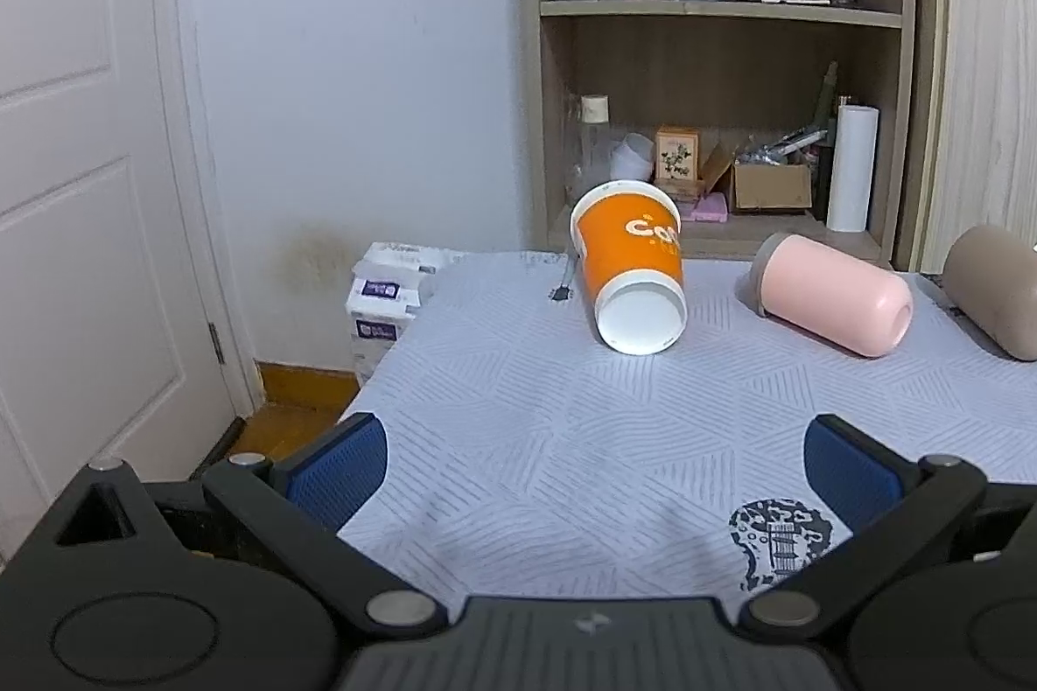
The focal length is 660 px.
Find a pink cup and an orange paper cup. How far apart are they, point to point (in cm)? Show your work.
Pink cup: pixel (830, 293), depth ≈ 42.4 cm
Orange paper cup: pixel (626, 226), depth ≈ 46.6 cm
Offset across the image ≈ 14.6 cm
Depth offset = 46.6 − 42.4 = 4.2 cm
Total distance = √(offset across the image² + depth offset²) = √(14.6² + 4.2²) = 15.2 cm
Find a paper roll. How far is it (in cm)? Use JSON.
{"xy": [854, 147], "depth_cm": 83.6}
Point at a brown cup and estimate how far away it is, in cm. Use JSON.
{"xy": [996, 277], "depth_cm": 41.3}
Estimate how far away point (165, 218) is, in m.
1.17
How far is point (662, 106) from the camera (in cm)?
105.1
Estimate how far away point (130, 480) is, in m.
0.08
